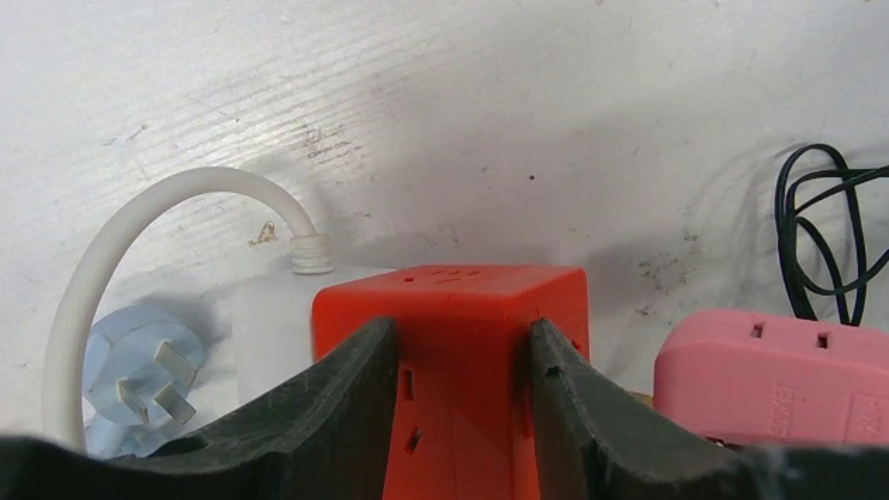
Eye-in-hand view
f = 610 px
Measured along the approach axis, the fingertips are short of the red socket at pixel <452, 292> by 5 mm.
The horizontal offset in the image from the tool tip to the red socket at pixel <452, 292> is 2 mm to the left.
